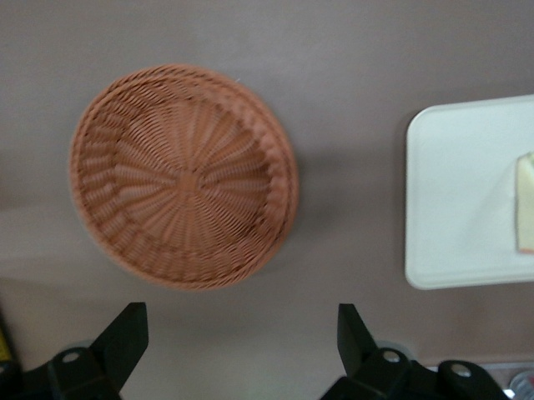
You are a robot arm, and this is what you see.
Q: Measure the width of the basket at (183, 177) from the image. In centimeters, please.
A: Approx. 28.8 centimeters
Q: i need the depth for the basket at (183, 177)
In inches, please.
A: Approx. 17.6 inches
